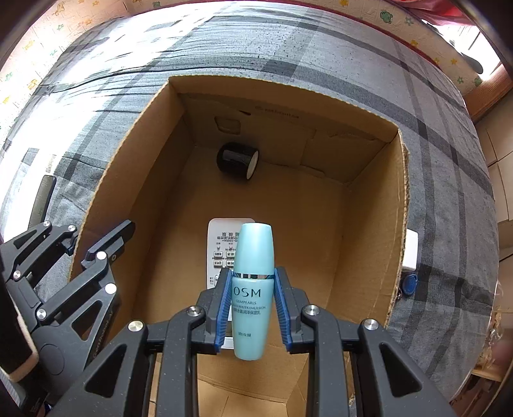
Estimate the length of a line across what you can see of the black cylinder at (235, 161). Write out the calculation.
True size ≈ 3.7 cm
Edge pixels: (231, 175), (242, 143)
Size in pixels = √((242 - 231)² + (175 - 143)²) = 34 px
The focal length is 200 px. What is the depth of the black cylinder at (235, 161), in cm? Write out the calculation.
Distance = focal length × true size / size in pixels = 200 × 3.7 / 34 = 21.8 cm
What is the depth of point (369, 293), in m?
0.118
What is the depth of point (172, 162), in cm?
20.0
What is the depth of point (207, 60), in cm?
29.5
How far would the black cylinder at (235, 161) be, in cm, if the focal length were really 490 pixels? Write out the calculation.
Distance = focal length × true size / size in pixels = 490 × 3.7 / 34 = 53.3 cm
